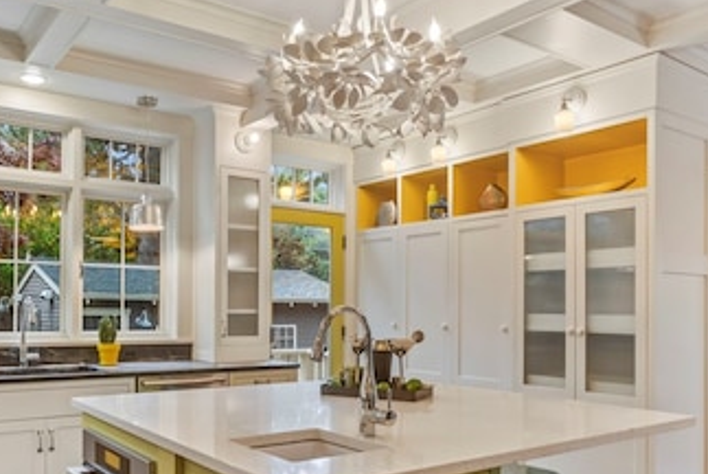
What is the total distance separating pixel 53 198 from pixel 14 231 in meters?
0.35

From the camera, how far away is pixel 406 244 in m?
5.13

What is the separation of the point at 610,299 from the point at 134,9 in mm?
2956

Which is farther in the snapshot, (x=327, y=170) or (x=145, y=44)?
(x=327, y=170)

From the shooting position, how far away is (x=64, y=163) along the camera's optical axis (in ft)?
13.8

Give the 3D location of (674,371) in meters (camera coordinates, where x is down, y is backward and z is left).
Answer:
(0.74, -3.79, -1.69)

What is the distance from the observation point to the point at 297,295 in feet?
17.9

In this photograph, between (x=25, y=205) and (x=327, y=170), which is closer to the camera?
(x=25, y=205)

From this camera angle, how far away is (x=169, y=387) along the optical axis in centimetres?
382

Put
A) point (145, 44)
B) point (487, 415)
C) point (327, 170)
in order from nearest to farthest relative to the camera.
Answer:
point (487, 415), point (145, 44), point (327, 170)

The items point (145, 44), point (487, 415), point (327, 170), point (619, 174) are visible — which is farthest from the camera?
point (327, 170)

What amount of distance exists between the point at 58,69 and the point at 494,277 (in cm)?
297

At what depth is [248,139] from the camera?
15.2 ft

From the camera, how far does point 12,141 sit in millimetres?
4044

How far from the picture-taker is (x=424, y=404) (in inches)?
100

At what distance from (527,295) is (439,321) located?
714 mm

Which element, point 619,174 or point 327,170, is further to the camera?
point 327,170

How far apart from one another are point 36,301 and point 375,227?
2.68 meters

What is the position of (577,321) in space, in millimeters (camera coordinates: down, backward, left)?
(506, -4041, -1270)

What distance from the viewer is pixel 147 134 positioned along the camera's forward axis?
4.58 meters

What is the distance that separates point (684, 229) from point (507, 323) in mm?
1109

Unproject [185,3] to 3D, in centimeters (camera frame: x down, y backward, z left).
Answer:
(-111, -321, 82)

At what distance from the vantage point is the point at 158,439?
1.77m
